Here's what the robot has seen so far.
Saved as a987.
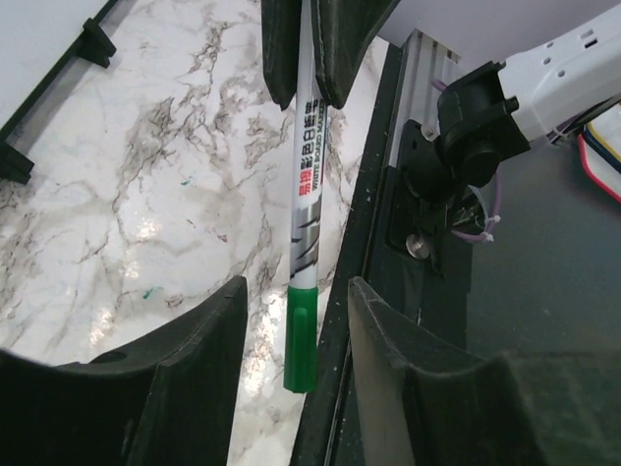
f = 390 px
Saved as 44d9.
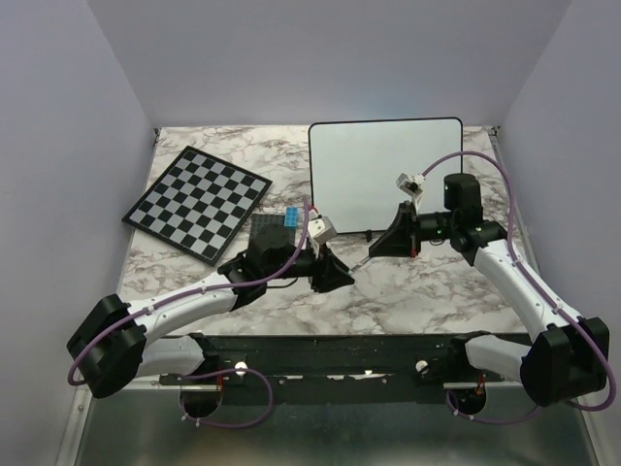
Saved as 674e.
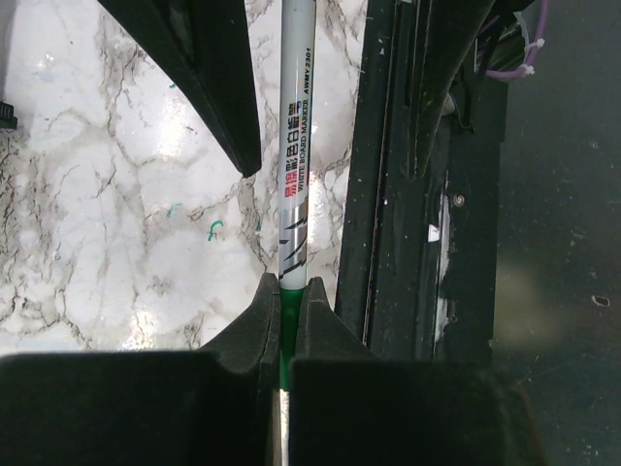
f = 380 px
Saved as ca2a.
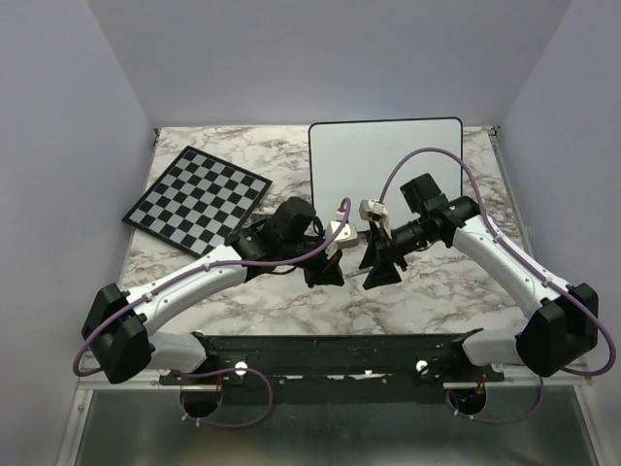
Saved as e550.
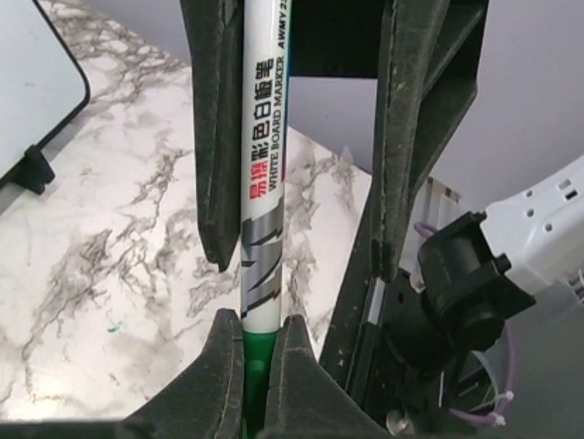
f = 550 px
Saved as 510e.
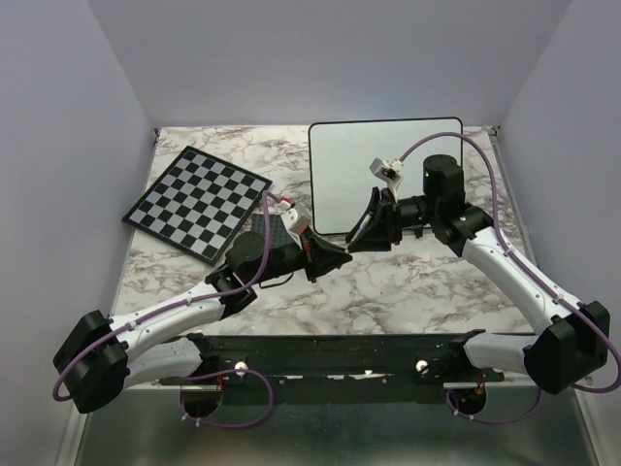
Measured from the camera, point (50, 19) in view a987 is 31 centimetres away.
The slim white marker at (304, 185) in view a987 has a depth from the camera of 12 centimetres.
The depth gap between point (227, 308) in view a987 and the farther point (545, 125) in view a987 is 21 centimetres.
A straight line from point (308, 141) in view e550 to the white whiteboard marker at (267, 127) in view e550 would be 58 centimetres long.
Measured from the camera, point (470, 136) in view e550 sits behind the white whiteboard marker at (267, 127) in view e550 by 58 centimetres.
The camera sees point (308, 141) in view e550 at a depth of 70 centimetres.
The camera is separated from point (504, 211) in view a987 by 52 centimetres.
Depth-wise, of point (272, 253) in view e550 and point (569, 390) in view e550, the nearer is point (272, 253) in view e550.
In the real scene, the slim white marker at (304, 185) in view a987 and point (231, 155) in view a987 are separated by 27 centimetres, point to point.
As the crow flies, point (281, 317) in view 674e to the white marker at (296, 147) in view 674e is 5 centimetres.
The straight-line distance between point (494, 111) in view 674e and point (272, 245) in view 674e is 27 centimetres.
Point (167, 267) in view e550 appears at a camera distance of 46 centimetres.
